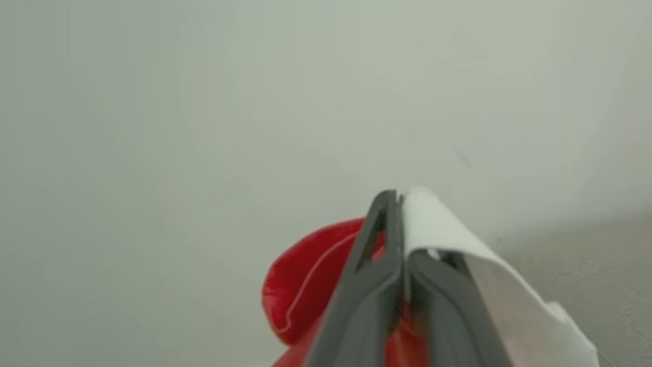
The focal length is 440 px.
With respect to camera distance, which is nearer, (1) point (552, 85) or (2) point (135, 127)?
(2) point (135, 127)

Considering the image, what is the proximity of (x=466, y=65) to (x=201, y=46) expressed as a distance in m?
0.34

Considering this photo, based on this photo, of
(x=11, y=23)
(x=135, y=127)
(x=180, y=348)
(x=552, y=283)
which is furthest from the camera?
(x=180, y=348)

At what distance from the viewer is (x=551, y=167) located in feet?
2.41

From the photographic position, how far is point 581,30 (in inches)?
24.13

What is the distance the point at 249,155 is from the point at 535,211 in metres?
0.54

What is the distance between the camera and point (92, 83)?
469 mm

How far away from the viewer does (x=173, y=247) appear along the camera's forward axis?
58.5 cm

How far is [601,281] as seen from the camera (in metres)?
0.58

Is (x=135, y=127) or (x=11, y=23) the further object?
(x=135, y=127)

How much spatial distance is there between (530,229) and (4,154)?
78.2 cm

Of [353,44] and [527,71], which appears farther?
[527,71]

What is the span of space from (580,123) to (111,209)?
0.71 m

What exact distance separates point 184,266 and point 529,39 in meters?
0.57

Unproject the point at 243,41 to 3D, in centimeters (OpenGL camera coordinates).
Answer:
(-8.7, 15.5, -49.0)

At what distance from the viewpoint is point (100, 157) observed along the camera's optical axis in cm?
50.6

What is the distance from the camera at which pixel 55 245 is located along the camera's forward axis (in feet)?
1.77

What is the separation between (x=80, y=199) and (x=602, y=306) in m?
0.65

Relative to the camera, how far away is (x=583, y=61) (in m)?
0.64

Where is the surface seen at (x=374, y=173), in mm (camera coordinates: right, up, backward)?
(71, 15, -624)

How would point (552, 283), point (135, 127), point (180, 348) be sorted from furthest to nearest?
point (180, 348) > point (552, 283) > point (135, 127)

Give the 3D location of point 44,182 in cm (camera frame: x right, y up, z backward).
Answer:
(-29.0, 0.2, -50.1)

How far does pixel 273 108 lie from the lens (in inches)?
21.14
